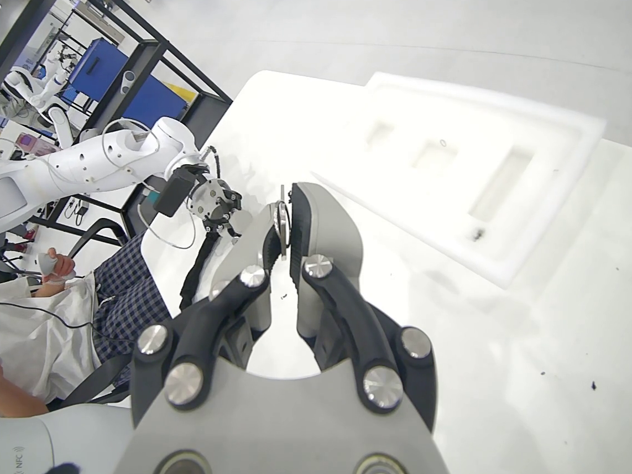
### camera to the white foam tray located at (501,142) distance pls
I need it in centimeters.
30.3 cm

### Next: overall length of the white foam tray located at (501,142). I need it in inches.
11.9 in

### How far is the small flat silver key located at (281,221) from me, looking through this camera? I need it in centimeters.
11.3 cm

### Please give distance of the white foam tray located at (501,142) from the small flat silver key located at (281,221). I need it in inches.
13.1 in

